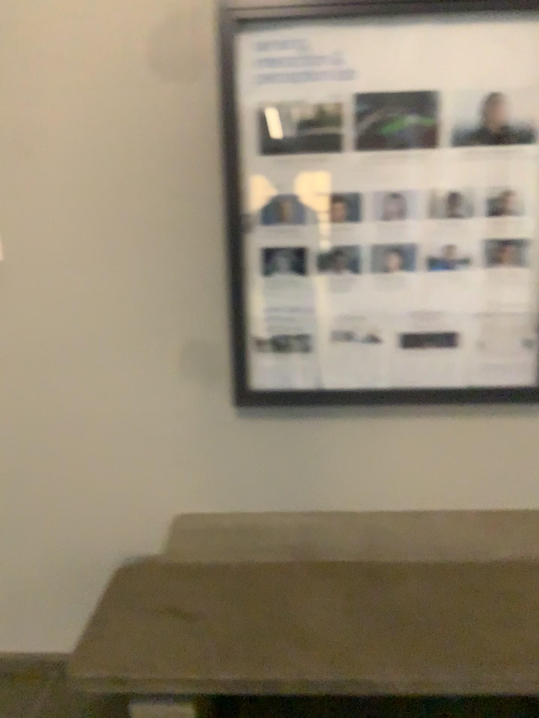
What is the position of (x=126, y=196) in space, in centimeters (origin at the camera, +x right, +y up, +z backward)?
(-42, 45, -179)

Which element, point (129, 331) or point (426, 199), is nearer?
point (426, 199)

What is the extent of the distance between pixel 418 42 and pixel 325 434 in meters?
1.15

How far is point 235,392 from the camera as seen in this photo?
1.91 metres

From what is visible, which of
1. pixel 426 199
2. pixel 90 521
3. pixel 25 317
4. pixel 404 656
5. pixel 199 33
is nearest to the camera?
pixel 404 656

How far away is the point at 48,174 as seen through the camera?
1782 millimetres

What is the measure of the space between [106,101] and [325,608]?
157 cm

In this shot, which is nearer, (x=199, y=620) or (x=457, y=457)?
(x=199, y=620)

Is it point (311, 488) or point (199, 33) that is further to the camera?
point (311, 488)

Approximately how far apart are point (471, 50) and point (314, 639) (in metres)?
1.60

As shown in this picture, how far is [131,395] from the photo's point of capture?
1.94 m

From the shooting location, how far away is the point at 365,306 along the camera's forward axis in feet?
5.94

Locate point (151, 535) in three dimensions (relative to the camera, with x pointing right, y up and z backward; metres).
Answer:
(-0.39, -0.62, -2.05)

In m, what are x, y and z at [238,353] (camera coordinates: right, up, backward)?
(-0.09, -0.01, -1.88)

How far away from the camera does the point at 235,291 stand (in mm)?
1847

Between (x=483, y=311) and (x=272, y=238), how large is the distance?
25.9 inches

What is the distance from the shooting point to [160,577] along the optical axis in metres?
1.91

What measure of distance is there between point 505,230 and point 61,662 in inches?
81.3

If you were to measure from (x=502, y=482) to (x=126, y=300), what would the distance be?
1315 millimetres

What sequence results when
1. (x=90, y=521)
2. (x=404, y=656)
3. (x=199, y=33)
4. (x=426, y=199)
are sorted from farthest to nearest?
(x=90, y=521)
(x=426, y=199)
(x=199, y=33)
(x=404, y=656)

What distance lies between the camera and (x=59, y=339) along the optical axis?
1901 millimetres

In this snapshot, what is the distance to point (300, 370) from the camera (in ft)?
6.15

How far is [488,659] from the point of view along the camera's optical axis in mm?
1526
